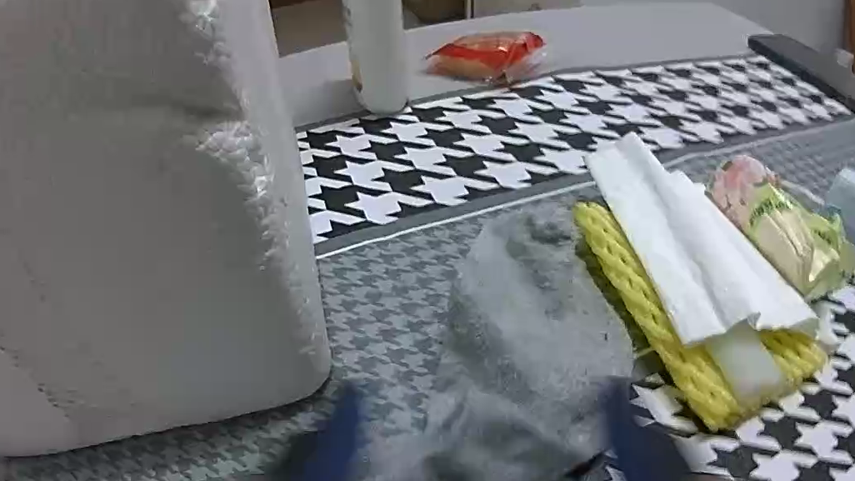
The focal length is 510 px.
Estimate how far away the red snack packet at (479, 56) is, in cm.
38.8
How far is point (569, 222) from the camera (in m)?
0.229
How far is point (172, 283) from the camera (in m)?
0.121
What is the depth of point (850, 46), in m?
1.720
